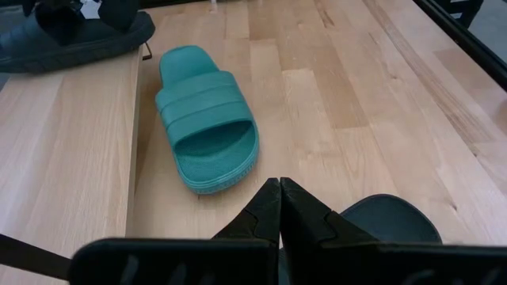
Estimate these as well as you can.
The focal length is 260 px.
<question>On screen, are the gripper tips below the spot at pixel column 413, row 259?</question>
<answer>no</answer>
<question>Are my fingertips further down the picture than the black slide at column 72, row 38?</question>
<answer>yes</answer>
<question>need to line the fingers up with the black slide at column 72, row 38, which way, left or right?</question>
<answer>left</answer>
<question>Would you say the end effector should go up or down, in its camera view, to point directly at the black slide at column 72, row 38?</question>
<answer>up</answer>
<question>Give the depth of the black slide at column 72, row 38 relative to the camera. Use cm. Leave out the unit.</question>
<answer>37</answer>
